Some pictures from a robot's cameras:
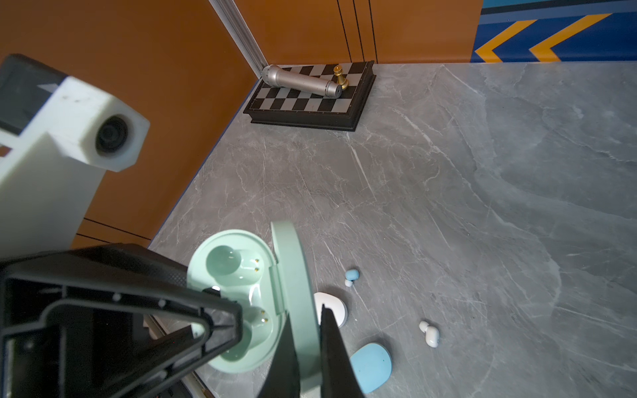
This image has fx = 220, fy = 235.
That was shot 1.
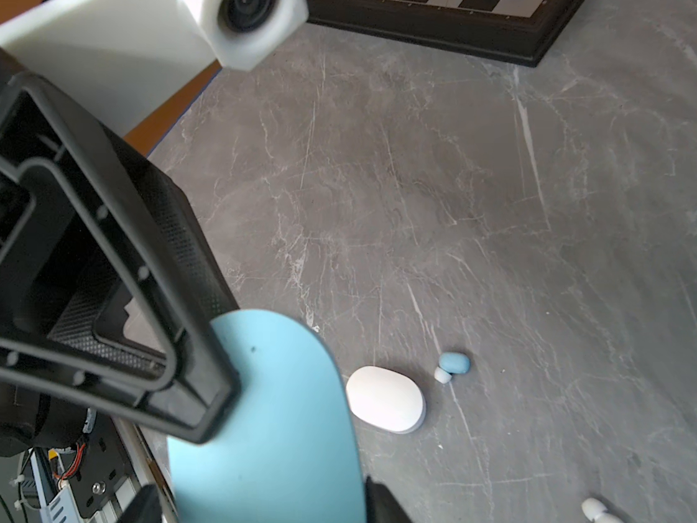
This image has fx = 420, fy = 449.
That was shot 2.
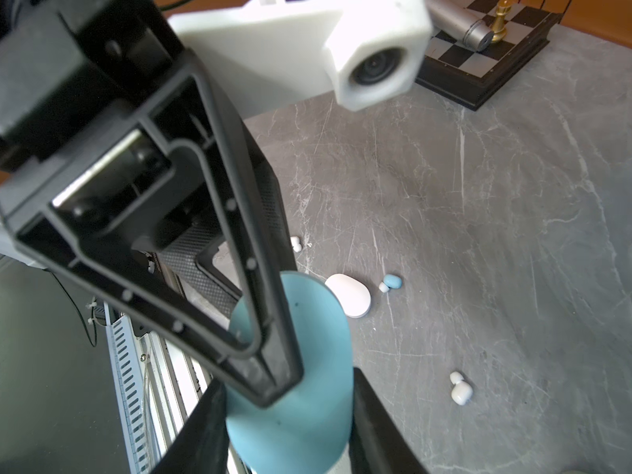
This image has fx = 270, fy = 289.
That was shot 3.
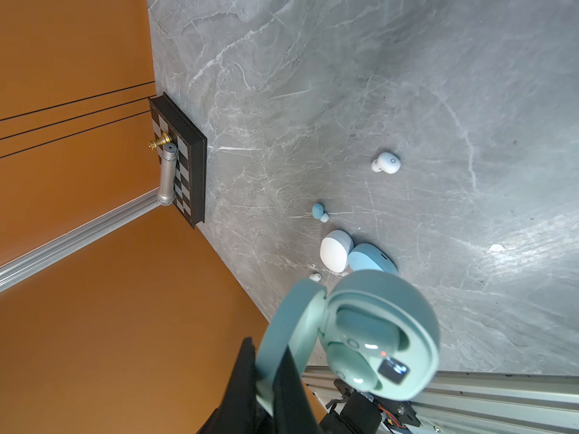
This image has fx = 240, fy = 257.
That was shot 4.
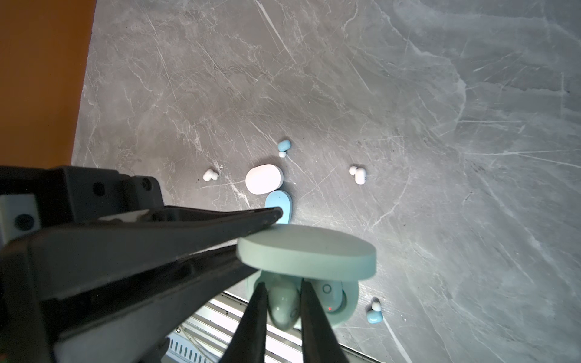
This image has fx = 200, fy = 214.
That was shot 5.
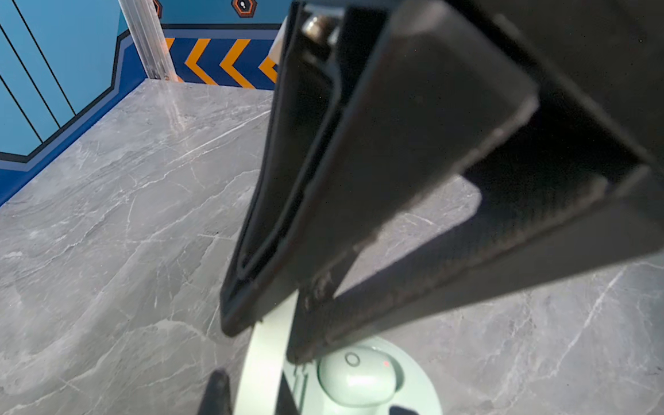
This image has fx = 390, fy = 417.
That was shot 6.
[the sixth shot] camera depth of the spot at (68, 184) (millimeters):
478
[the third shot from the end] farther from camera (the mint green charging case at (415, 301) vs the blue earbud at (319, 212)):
blue earbud
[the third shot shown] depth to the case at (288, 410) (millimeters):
77
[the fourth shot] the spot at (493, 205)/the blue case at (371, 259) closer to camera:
spot at (493, 205)
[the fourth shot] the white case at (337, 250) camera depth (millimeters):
332
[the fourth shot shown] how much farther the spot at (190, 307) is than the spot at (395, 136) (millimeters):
500
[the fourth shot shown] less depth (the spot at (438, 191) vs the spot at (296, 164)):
spot at (438, 191)
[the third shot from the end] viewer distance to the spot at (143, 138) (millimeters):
638
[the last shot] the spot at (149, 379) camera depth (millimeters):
311
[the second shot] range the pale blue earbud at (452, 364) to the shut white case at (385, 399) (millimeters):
57
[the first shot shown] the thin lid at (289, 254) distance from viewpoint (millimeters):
87
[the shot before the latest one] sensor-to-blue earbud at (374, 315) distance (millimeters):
280
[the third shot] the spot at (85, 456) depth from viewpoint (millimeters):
346
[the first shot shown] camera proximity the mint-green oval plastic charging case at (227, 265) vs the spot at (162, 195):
mint-green oval plastic charging case at (227, 265)
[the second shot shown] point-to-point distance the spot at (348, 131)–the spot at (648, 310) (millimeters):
303
